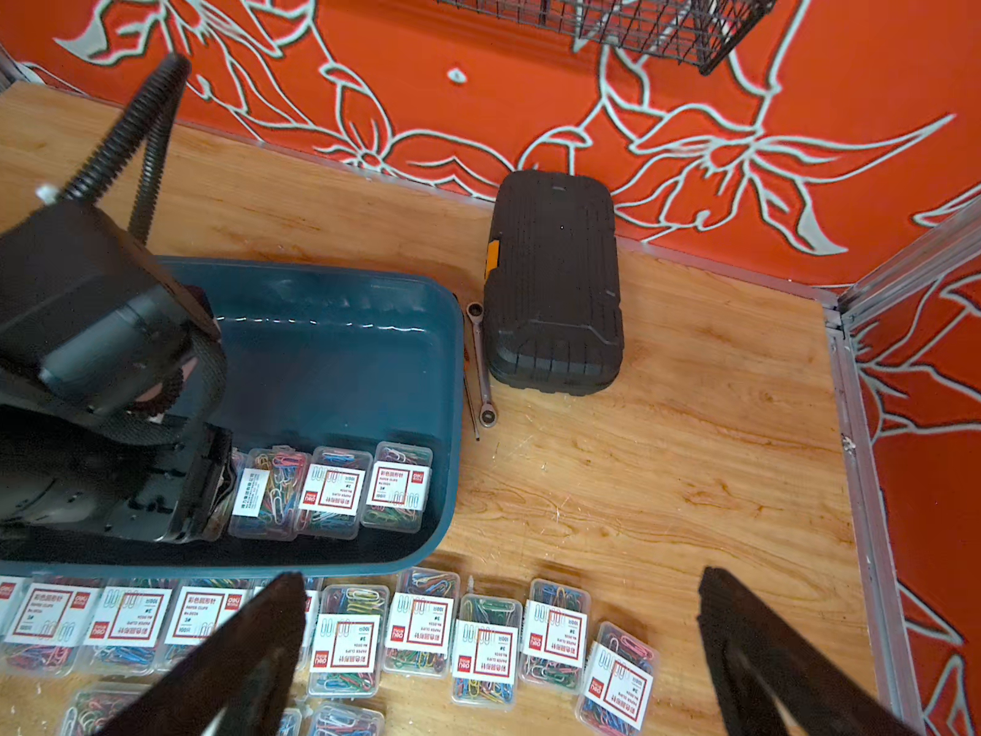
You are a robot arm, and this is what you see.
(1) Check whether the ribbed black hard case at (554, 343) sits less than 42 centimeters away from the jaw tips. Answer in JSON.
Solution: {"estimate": true}
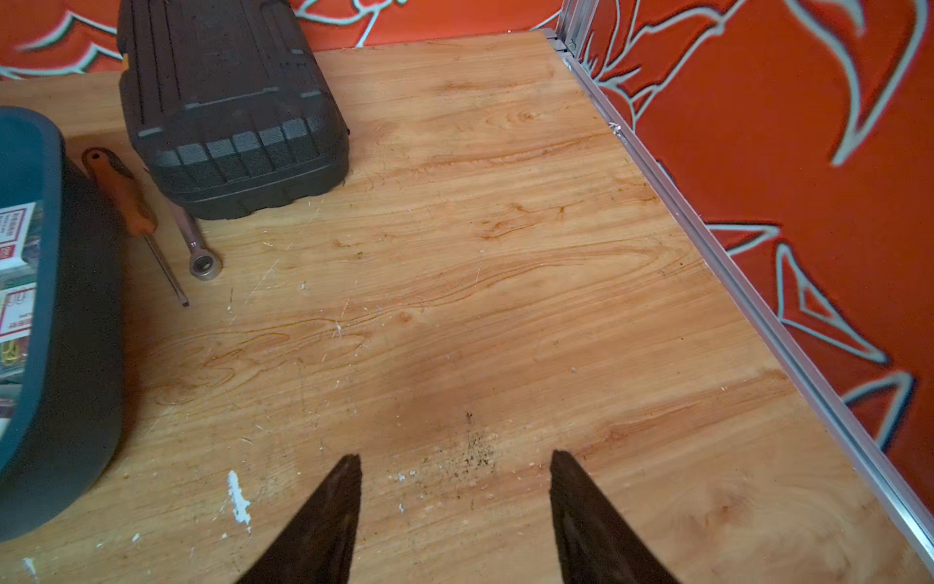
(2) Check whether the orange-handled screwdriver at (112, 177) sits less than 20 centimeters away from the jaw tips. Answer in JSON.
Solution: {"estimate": false}
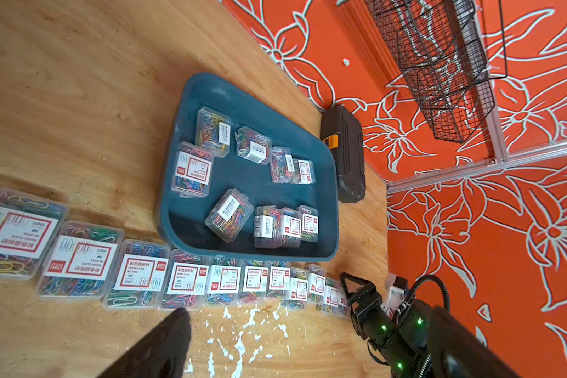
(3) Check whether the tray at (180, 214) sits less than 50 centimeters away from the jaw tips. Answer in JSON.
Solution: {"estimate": true}
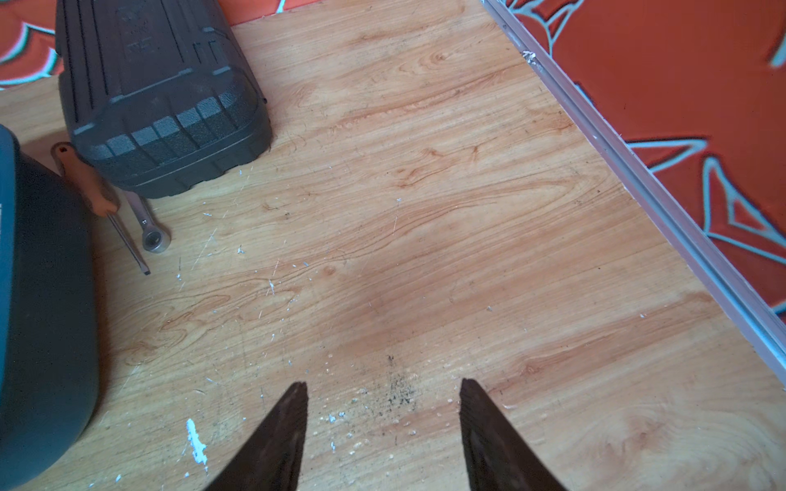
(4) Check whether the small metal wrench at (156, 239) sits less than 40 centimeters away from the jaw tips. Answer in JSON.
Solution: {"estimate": true}
